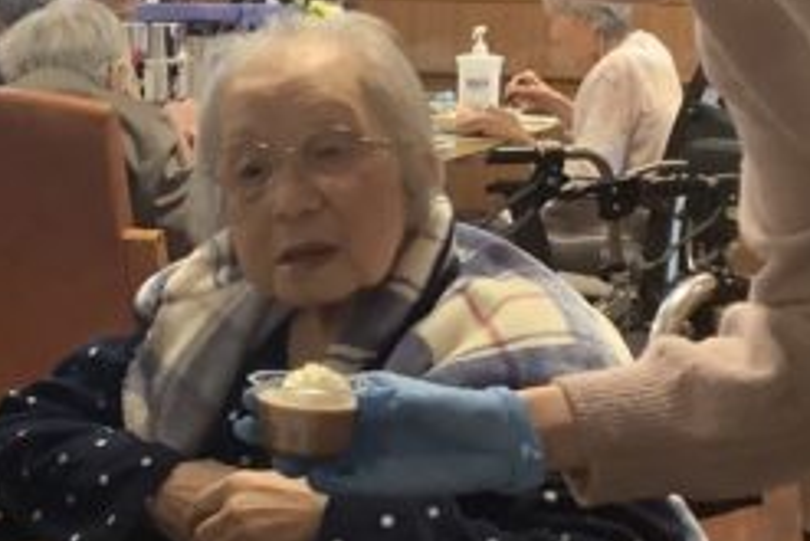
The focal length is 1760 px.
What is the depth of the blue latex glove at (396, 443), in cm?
98.0
